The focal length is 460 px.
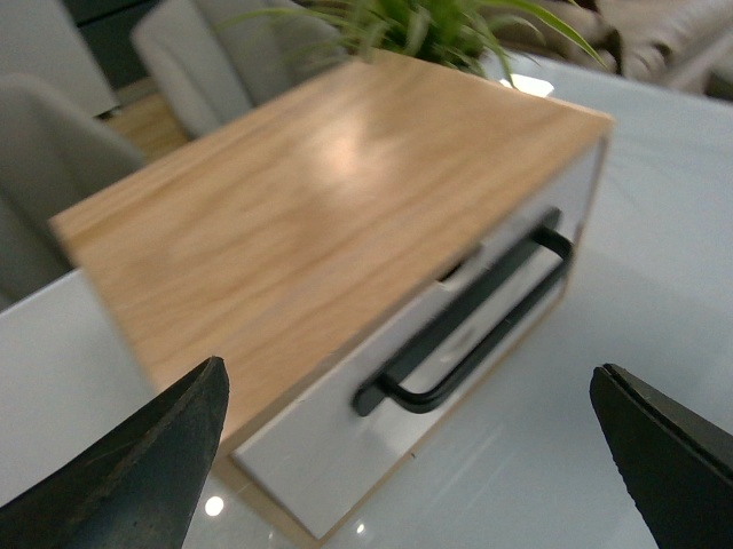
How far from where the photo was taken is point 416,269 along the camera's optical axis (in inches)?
10.08

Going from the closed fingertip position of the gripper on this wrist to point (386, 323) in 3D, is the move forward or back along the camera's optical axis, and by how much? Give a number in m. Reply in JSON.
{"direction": "forward", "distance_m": 0.147}

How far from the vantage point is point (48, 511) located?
5.9 centimetres

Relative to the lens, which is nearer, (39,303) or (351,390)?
(351,390)

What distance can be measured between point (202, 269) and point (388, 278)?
0.12m

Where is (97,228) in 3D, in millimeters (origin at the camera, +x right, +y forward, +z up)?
(-198, 336, 39)

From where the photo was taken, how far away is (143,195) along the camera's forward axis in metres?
0.36

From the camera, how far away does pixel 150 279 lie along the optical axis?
0.28m

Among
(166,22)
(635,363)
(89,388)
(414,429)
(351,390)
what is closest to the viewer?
(351,390)

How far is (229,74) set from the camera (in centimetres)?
101.5

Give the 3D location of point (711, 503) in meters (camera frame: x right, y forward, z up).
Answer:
(0.054, 0.071, -0.035)

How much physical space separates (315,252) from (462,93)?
0.22 m

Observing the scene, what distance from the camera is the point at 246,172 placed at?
360 mm

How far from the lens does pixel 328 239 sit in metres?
0.29

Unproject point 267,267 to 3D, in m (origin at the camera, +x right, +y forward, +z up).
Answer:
(-0.059, 0.276, 0.008)

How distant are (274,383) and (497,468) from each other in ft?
0.82

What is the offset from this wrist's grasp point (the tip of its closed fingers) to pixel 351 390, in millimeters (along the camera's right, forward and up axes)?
(-17, 151, -39)

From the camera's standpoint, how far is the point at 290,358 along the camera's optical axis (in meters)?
0.23

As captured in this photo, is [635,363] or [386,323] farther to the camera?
[635,363]

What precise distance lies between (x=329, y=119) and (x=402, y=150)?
0.09m

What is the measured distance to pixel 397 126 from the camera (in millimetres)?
377

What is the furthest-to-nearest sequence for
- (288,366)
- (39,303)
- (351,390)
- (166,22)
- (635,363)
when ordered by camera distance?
(166,22)
(39,303)
(635,363)
(351,390)
(288,366)

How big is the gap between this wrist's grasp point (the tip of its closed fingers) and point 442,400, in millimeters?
166

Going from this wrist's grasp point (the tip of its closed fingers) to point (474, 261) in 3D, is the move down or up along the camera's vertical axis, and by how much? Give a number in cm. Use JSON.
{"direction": "up", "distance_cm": 3.4}

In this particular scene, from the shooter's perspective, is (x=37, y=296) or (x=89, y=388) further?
(x=37, y=296)

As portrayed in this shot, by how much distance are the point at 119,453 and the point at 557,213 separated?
1.103 feet

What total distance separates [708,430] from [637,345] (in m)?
0.43
